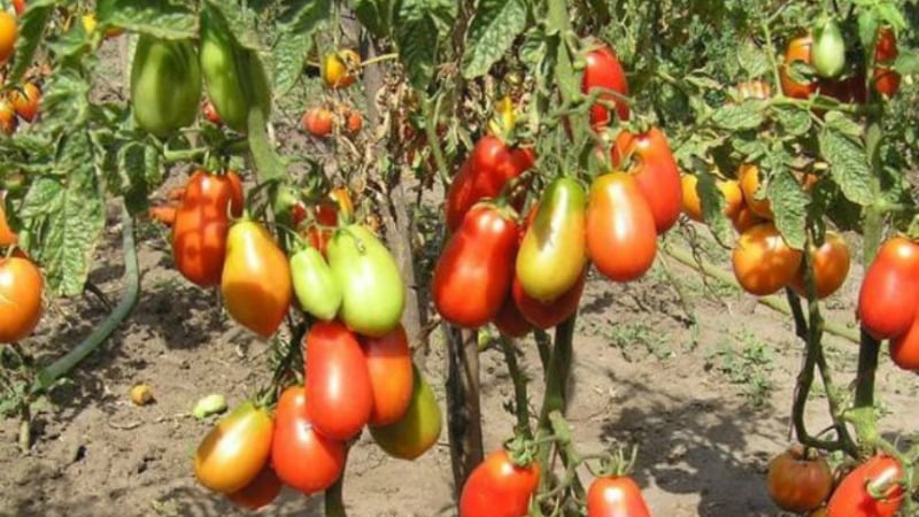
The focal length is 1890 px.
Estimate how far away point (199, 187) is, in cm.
121.2
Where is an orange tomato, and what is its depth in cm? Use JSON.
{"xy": [764, 260], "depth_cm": 163.0}
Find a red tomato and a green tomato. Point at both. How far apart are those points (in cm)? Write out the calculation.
Red tomato: pixel (476, 268), depth ≈ 121.8 cm
Green tomato: pixel (555, 242), depth ≈ 115.9 cm
Difference across the image ≈ 5.1 cm
Depth difference = 121.8 − 115.9 = 5.9 cm
Distance = √(difference across the image² + depth difference²) = √(5.1² + 5.9²) = 7.8 cm
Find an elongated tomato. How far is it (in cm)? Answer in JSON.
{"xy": [619, 228], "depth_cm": 115.5}
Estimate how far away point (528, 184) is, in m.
1.257
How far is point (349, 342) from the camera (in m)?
1.190
